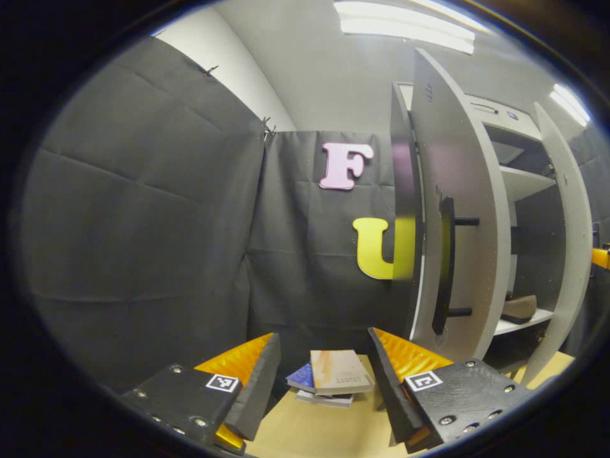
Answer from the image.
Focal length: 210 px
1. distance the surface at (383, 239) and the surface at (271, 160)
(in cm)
The surface at (271, 160) lies at a distance from the surface at (383, 239) of about 84.9 centimetres.
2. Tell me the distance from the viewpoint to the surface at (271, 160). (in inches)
From the lens, the surface at (271, 160) is about 46.9 inches away.
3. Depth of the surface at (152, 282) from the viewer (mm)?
The range from the camera to the surface at (152, 282) is 532 millimetres.
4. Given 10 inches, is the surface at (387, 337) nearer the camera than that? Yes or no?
yes
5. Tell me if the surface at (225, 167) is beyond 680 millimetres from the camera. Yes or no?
yes
